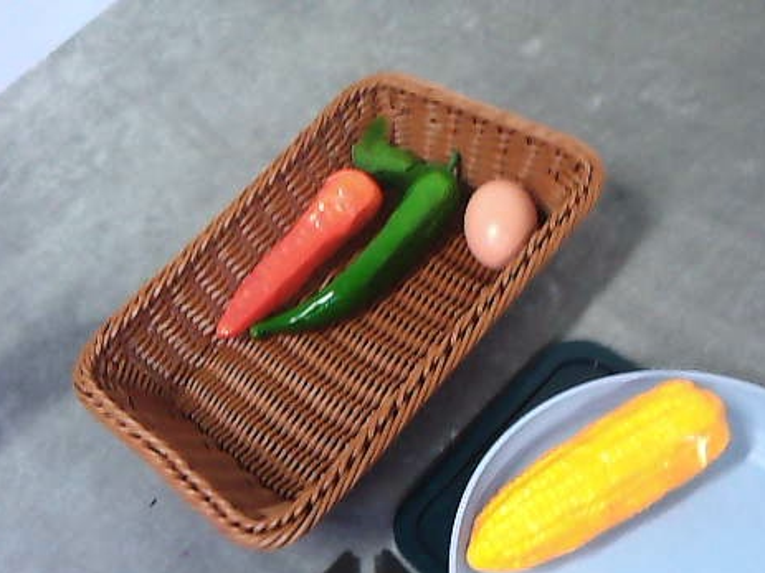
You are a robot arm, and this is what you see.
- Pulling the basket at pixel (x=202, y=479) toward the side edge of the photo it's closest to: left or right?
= left
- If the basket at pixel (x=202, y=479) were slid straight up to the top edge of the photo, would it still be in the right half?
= no
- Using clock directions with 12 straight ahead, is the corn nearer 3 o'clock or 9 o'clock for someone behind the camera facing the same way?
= 3 o'clock
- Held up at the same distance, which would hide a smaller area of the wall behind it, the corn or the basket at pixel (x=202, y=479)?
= the corn
